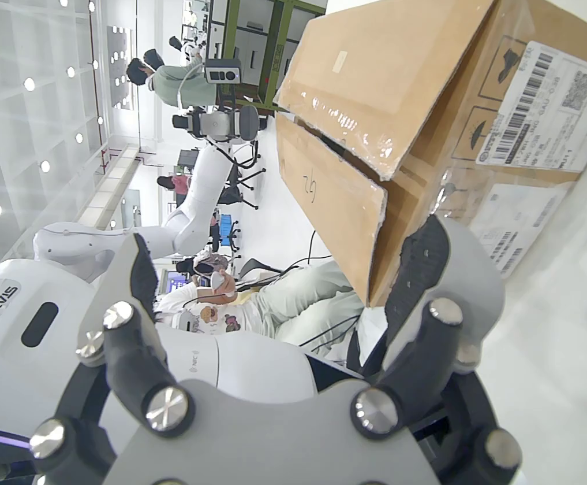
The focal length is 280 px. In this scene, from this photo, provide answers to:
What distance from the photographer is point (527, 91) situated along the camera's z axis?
0.164 metres

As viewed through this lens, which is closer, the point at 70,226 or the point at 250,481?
the point at 250,481

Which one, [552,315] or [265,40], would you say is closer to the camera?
[552,315]

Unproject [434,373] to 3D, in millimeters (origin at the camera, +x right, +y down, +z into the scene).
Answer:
(33, 31, 67)

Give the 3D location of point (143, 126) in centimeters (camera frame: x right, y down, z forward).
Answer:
(-328.9, -251.5, 559.1)

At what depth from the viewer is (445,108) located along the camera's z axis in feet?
0.557

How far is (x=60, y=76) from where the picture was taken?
14.319ft

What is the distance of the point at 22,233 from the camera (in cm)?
407.1

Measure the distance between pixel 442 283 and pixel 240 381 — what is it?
18.19 inches

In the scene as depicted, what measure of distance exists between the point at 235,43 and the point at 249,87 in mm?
310

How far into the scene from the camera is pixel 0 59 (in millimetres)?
3195

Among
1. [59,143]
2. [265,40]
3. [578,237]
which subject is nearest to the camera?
[578,237]

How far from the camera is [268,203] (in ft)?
10.841

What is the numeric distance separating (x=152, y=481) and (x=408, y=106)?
0.210 m

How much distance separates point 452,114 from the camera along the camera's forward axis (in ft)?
0.545

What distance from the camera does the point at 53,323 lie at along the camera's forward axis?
36.3 cm

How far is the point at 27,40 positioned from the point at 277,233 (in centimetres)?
502.6
